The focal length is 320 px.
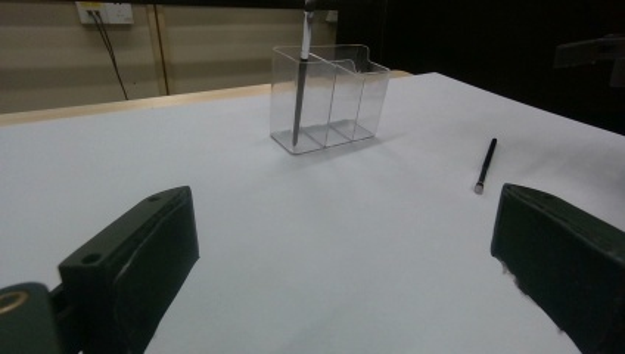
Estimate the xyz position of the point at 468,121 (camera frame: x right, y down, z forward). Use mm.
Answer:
(239, -86, 491)

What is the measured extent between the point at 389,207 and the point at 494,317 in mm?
118

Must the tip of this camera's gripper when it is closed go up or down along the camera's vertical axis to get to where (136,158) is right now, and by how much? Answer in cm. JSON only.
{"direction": "up", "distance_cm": 2.6}

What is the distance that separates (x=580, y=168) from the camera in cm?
39.5

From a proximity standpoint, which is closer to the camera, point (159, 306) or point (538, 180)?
point (159, 306)

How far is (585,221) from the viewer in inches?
2.67

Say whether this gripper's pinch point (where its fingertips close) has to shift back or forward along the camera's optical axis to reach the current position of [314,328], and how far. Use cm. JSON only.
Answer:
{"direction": "forward", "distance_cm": 7.3}

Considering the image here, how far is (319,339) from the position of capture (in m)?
0.181

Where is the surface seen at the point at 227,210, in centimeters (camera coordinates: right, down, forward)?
(-7.1, 2.7, 26.5)

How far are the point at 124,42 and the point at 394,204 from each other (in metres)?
1.367

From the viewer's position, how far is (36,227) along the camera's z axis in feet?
0.748

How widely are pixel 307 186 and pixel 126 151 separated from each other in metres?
0.189

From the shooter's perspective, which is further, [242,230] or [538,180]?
[538,180]

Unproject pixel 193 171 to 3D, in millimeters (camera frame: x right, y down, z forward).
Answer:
(-114, -5, 306)

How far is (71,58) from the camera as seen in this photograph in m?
1.164

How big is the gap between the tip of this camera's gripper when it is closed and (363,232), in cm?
15.4

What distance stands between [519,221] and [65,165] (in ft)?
1.159

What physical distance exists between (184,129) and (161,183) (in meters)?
0.111

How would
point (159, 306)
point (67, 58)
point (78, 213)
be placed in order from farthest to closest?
point (67, 58) → point (78, 213) → point (159, 306)

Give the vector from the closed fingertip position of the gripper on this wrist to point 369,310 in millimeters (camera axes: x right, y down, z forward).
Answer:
(26, 76, 87)

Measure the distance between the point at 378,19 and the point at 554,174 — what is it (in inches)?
50.39

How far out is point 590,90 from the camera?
2.926 ft

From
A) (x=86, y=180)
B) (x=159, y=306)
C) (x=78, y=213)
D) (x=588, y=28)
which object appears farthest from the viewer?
(x=588, y=28)

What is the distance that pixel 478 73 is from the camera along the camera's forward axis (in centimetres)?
116.0

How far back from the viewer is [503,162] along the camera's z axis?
388 mm

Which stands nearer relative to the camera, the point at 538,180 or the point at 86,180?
the point at 86,180

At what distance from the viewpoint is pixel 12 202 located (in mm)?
247
